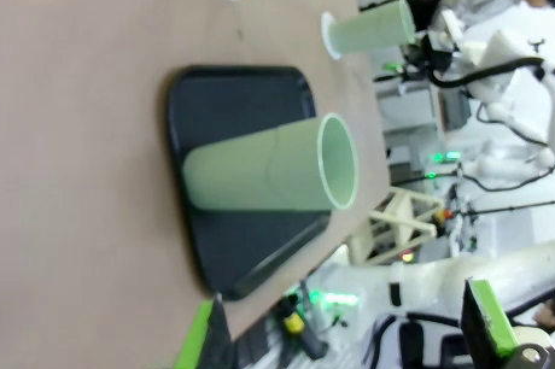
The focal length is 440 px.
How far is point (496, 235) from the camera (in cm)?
255.2
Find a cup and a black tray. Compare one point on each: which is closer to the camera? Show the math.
Cup: pixel (297, 167), depth ≈ 36.5 cm
Black tray: pixel (216, 104), depth ≈ 50.4 cm
Depths: 36.5 < 50.4
Closer to the camera: cup
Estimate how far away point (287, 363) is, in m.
0.815
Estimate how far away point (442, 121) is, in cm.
216.3
